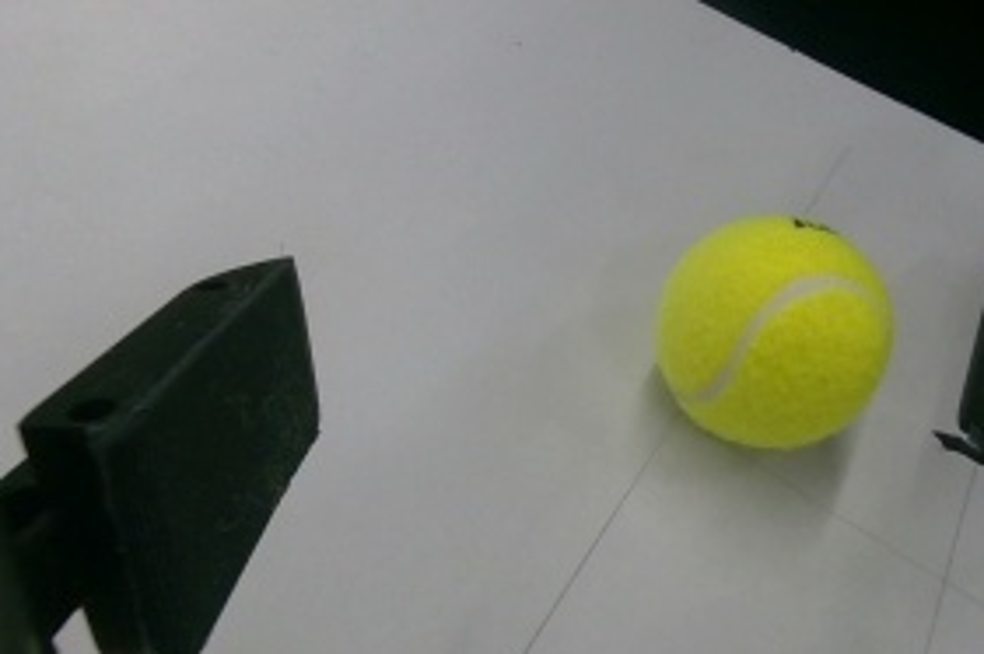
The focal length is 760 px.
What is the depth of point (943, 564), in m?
0.226
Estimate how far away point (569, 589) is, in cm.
19.6
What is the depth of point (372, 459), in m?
0.205
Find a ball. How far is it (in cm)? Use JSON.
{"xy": [779, 333], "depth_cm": 19.0}
